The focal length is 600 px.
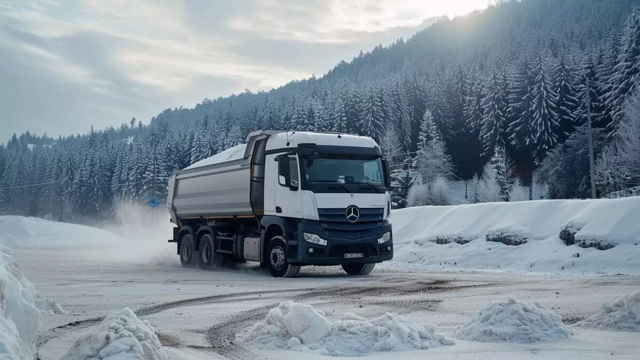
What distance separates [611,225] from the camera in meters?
15.2

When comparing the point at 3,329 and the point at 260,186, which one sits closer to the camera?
the point at 3,329

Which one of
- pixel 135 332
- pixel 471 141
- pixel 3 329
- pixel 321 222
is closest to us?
pixel 3 329

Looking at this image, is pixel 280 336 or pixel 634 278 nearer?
pixel 280 336

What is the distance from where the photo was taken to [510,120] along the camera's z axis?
2805 inches

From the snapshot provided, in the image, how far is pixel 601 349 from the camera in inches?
219

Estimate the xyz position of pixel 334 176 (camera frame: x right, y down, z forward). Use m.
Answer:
(0.35, -0.09, 14.27)

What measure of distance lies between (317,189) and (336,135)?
1.77m

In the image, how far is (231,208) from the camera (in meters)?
16.5

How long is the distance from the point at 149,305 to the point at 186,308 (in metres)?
0.72

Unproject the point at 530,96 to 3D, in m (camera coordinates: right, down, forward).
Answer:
(24.06, -9.58, 68.38)

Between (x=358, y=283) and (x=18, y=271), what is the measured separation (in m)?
8.54

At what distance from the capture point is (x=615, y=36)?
67750 millimetres

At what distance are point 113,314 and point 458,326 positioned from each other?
3.82 metres

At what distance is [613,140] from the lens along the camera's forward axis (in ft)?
178

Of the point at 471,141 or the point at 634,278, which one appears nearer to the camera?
the point at 634,278

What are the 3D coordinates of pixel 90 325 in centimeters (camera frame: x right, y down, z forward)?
(-289, 183, 754)

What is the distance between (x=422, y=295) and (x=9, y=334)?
7.63 meters

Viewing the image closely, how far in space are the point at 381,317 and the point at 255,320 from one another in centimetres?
228

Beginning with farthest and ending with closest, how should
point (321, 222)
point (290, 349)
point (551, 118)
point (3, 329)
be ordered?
point (551, 118)
point (321, 222)
point (290, 349)
point (3, 329)

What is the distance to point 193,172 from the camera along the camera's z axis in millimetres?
19359

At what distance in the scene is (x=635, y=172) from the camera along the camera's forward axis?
155ft

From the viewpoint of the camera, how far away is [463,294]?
34.2ft
